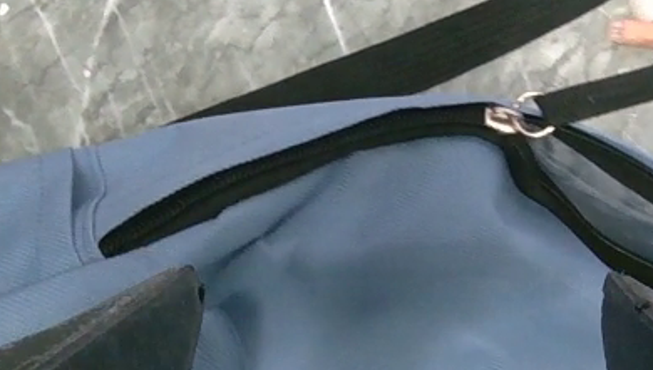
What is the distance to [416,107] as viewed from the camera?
0.194m

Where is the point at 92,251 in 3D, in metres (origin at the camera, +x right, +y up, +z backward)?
(-0.057, -0.017, -0.189)

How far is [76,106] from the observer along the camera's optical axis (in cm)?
29.1

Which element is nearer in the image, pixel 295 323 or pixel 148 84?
pixel 295 323

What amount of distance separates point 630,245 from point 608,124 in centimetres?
12.4

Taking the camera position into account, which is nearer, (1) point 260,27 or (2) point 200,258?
(2) point 200,258

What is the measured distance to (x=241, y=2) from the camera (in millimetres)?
303

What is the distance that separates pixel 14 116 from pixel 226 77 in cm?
7.9

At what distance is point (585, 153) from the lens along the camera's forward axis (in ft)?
0.679

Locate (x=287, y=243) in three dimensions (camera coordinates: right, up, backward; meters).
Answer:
(-0.010, -0.016, -0.197)

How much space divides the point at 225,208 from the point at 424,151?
2.15 inches

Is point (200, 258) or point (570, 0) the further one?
point (570, 0)

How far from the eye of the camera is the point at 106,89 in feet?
0.960

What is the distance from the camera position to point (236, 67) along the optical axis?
11.82 inches

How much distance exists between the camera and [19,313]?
18.1cm

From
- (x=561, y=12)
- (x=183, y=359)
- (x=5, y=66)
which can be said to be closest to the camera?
(x=183, y=359)

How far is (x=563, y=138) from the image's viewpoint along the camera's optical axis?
8.08 inches

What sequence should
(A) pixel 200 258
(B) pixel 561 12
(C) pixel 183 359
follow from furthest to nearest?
(B) pixel 561 12 > (A) pixel 200 258 > (C) pixel 183 359

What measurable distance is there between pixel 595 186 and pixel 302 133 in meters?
0.089

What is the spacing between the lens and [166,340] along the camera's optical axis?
0.445 feet

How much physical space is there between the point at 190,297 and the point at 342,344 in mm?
65

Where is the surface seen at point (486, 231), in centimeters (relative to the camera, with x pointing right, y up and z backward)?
(4.4, -1.3, -19.5)

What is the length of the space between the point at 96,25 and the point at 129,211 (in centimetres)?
12.8
